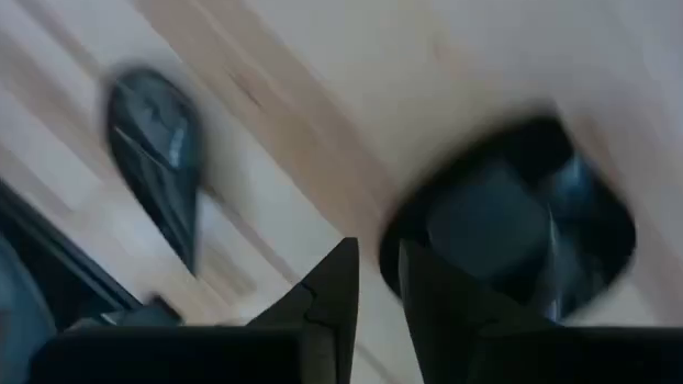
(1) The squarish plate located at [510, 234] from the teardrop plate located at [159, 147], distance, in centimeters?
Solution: 15.5 centimeters.
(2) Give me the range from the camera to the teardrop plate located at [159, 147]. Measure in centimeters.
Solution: 16.2 centimeters.
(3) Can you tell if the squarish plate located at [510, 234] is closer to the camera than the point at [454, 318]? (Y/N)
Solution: N.
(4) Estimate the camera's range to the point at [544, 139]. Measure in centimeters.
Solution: 13.0 centimeters.
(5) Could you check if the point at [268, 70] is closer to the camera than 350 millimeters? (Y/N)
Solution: Y.
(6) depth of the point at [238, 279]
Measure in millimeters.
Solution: 198 millimeters.
